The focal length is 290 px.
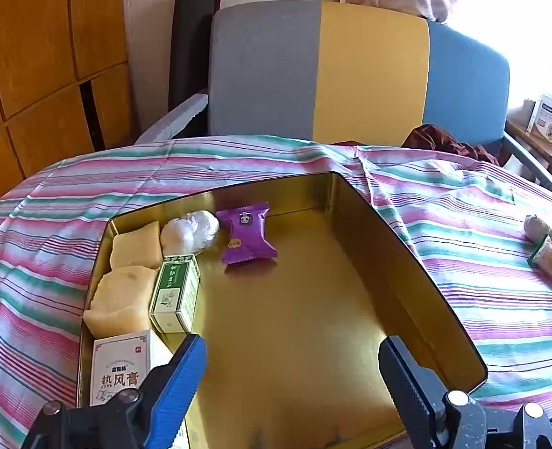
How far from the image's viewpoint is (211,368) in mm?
206

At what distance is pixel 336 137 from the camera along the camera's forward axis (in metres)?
0.95

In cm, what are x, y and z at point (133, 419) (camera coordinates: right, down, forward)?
(-4.2, 5.3, 6.0)

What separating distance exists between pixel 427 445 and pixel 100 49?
1.40 meters

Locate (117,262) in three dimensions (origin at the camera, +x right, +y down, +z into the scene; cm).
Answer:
(-15.7, 3.3, 25.2)

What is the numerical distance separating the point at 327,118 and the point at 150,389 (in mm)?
977

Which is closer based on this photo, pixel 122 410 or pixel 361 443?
pixel 122 410

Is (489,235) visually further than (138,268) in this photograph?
Yes

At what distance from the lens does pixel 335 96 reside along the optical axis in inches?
35.04

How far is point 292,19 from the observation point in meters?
0.80

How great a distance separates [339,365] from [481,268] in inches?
8.91

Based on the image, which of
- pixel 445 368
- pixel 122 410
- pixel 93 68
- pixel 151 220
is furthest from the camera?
pixel 93 68

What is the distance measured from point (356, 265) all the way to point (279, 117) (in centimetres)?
78.6

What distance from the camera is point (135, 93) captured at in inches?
47.97

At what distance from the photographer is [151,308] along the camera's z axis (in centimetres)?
21.3

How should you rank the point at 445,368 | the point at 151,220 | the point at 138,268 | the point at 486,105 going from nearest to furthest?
the point at 445,368, the point at 138,268, the point at 151,220, the point at 486,105

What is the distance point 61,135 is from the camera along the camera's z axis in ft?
2.59

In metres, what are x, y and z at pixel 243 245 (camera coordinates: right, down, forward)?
(-0.033, 0.021, 0.286)

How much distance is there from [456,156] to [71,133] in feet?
3.95

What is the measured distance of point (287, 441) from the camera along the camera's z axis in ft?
0.52

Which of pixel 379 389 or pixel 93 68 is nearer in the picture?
pixel 379 389

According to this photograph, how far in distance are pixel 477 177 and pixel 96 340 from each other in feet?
1.91

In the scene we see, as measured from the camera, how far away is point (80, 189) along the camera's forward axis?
449 millimetres
